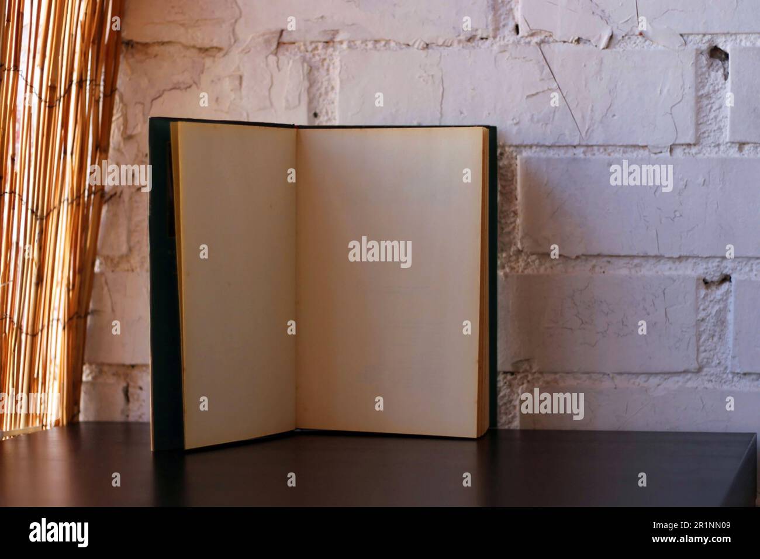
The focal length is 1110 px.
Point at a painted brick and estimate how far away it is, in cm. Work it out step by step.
Position in the image: (529, 96)
Edges: (341, 85), (694, 100)
Span in pixels = sqrt((694 - 341)^2 + (100 - 85)^2) = 353 px
Physical span: about 25.0 cm
Distance from the camera = focal length * physical span / span in pixels = 1110 * 25.0 / 353 = 78.6 cm
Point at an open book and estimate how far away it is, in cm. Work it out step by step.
Position in the image: (320, 279)
Edges: (152, 285), (493, 273)
Span in pixels = sqrt((493 - 152)^2 + (285 - 273)^2) = 341 px
Physical span: about 22.1 cm
Distance from the camera = focal length * physical span / span in pixels = 1110 * 22.1 / 341 = 71.9 cm
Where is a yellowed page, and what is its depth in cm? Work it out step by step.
Position in the image: (238, 280)
Edges: (235, 124), (238, 440)
Span in pixels = sqrt((238 - 235)^2 + (440 - 124)^2) = 316 px
Physical span: about 19.9 cm
Distance from the camera = focal length * physical span / span in pixels = 1110 * 19.9 / 316 = 69.9 cm
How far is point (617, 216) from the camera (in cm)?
77.8
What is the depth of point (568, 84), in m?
0.782
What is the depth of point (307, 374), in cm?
73.6
